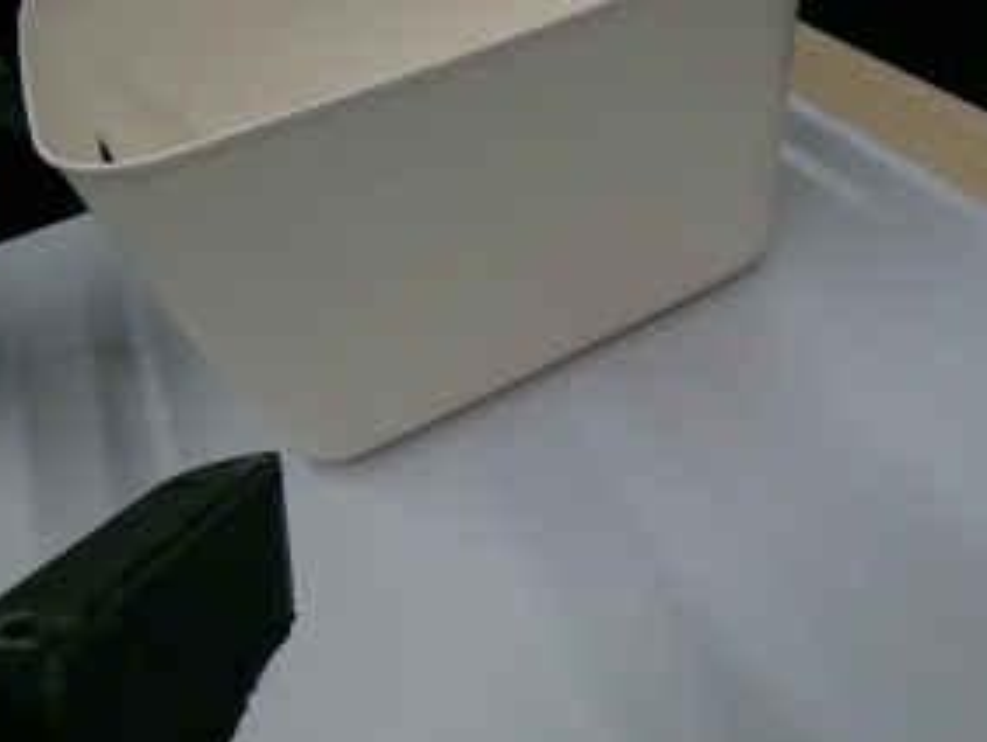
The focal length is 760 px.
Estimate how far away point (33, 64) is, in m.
0.249
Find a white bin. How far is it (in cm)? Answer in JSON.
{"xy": [418, 187], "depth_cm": 23.4}
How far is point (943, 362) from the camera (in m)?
0.312
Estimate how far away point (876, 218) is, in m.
0.376
